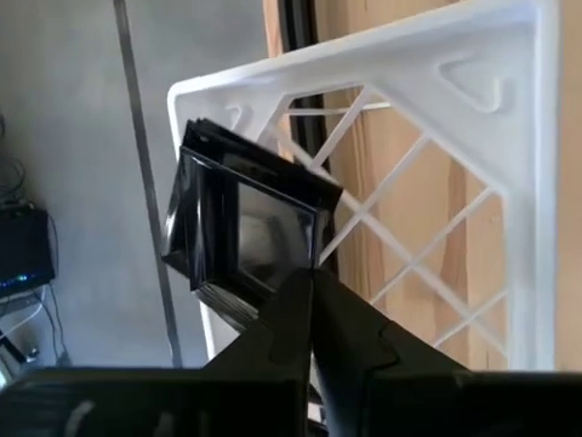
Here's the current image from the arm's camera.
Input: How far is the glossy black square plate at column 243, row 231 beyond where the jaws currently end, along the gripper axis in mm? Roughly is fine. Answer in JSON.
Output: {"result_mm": 19}
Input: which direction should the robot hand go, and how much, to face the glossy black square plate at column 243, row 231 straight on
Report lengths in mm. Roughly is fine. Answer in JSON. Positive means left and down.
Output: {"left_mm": 22, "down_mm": -10}
